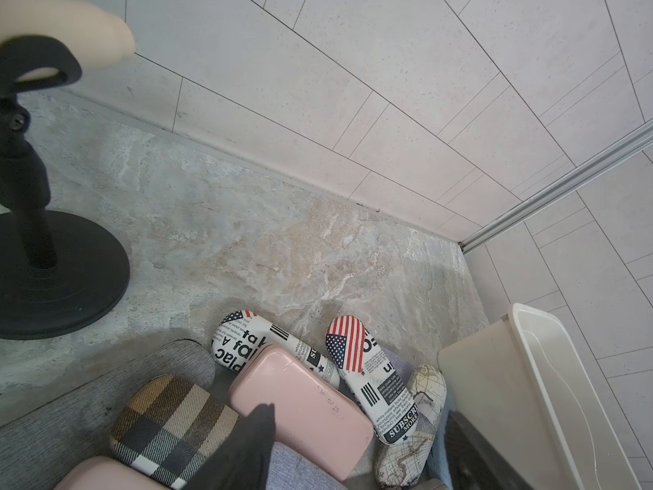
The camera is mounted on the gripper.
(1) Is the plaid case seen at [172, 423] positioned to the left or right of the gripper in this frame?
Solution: Left.
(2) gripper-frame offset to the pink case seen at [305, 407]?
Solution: Left: 6 cm, down: 17 cm and forward: 13 cm.
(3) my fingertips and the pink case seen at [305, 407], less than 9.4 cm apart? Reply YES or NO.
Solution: NO.
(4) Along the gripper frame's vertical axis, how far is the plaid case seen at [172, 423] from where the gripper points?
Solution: Down: 11 cm.
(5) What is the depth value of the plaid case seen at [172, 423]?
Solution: 21 cm.
